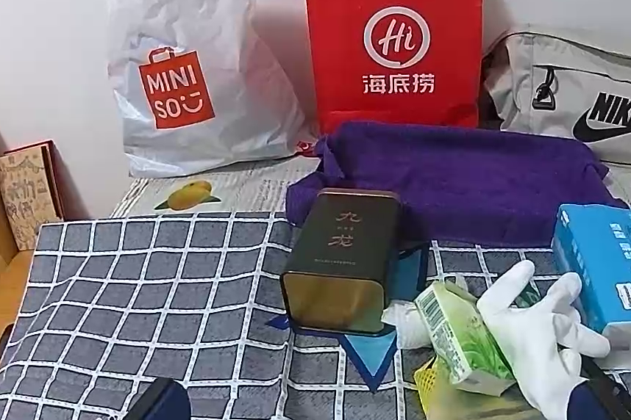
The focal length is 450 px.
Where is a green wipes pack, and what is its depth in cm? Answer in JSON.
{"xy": [462, 343], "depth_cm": 26.8}
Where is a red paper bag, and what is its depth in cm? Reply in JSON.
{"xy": [396, 38], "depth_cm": 53.9}
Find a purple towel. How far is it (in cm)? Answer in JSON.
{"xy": [462, 178], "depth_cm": 54.7}
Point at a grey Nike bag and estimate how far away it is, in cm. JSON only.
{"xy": [601, 97], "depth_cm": 55.3}
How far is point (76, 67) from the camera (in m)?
0.623
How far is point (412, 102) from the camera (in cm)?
59.4
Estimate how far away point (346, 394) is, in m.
0.310
